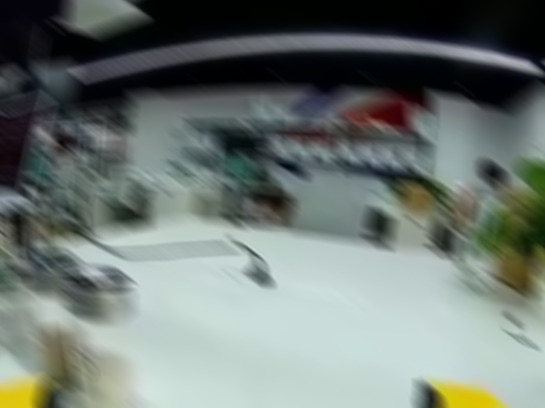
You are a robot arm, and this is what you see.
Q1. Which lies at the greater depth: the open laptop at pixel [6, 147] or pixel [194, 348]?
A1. the open laptop at pixel [6, 147]

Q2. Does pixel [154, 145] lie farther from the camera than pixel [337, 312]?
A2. yes

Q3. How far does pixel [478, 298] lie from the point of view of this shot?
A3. roughly 0.63 m

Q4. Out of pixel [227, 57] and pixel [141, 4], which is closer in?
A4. pixel [141, 4]

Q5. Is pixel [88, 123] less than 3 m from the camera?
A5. no

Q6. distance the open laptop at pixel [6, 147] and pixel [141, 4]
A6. roughly 2.83 m

